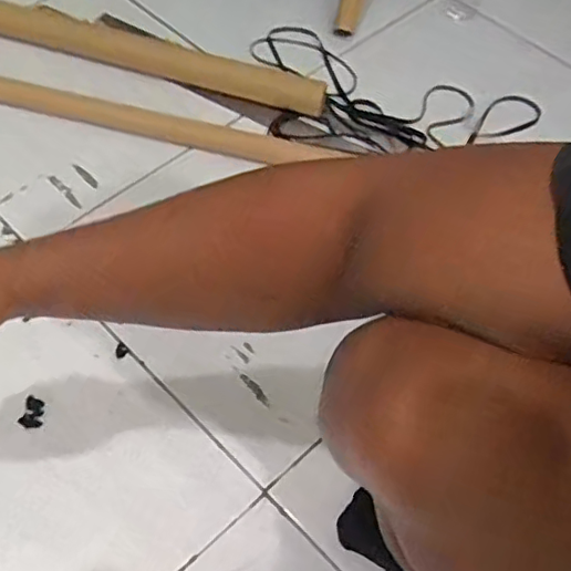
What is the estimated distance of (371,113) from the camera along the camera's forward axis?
3.024 ft

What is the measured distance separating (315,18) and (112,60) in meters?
0.460

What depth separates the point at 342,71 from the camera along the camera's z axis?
0.960 meters

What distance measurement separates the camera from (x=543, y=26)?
123.1 centimetres

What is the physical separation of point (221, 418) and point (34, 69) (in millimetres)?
611

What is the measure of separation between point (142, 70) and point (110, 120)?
0.103 metres

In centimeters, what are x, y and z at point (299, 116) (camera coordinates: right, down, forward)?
(1.4, -22.9, 91.6)

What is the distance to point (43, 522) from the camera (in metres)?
0.546

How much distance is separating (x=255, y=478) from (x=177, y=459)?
0.262 feet

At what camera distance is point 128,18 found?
1023 millimetres

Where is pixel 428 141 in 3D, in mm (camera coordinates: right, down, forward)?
(191, -192, 921)

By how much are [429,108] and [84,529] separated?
2.349ft

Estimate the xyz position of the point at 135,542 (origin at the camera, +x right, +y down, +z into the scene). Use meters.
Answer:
(-0.141, 0.242, 0.560)

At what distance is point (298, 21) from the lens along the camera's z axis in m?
1.233

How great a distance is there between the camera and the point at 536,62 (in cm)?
114.6

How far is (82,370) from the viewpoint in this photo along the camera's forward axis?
2.153 feet

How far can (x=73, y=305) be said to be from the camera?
36.8 centimetres
